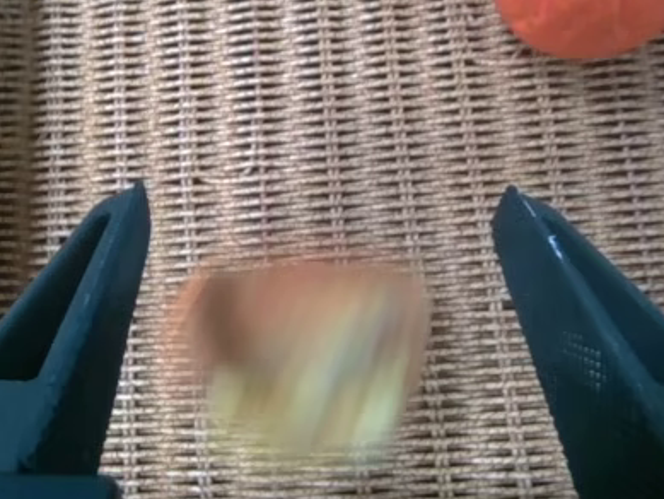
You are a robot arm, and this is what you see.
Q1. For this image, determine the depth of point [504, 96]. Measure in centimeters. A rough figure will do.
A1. 24 cm

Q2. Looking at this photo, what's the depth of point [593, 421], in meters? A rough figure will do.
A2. 0.10 m

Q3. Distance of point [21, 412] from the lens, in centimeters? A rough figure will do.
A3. 7 cm

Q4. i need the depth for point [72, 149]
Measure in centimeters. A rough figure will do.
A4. 23 cm

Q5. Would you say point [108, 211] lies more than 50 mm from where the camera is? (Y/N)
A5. Y

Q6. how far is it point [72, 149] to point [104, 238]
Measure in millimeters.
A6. 144 mm

